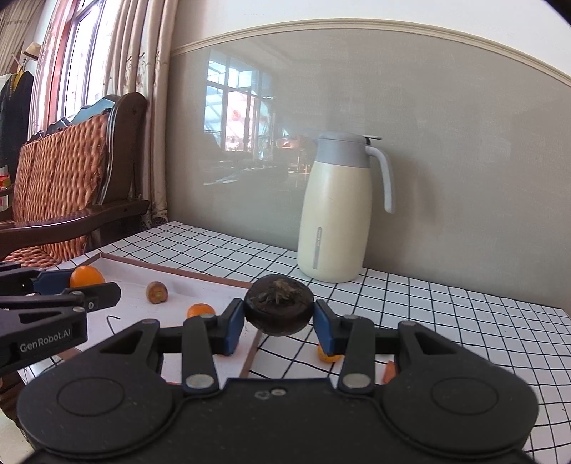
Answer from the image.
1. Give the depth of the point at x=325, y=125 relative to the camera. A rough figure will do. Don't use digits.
fifty-five centimetres
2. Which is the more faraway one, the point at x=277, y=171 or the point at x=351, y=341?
the point at x=277, y=171
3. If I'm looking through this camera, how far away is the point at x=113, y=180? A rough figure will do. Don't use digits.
sixty-six centimetres
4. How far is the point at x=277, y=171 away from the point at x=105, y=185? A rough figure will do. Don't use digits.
fifty centimetres
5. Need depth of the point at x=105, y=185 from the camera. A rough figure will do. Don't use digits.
sixty-five centimetres
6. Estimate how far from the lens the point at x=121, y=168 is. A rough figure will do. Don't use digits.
sixty-eight centimetres
